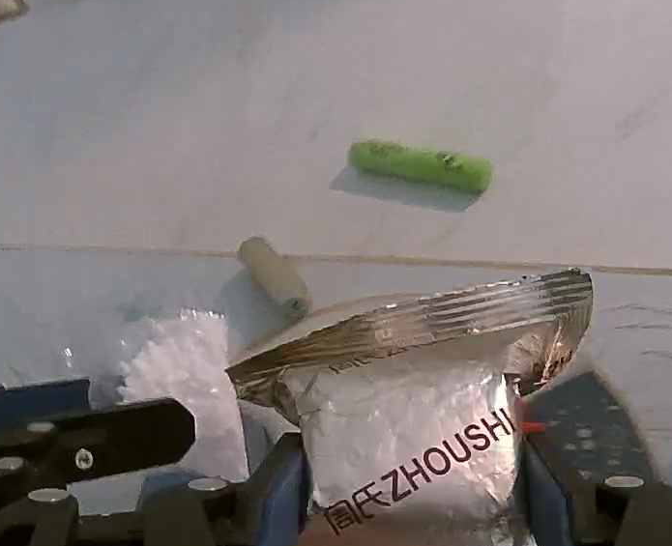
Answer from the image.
how far between the pale marble-look table at 519,59 and the spot at pixel 346,355
Say it as you would aloud.
=> Thirty-four centimetres
Estimate how far the spot at pixel 238,90 lies from the spot at pixel 498,446 in the physical scene. Say it as you would aloud.
=> Forty-two centimetres
Say how far the spot at pixel 520,205 is from the spot at pixel 529,374. Say it as you would aloud.
=> Twenty-three centimetres
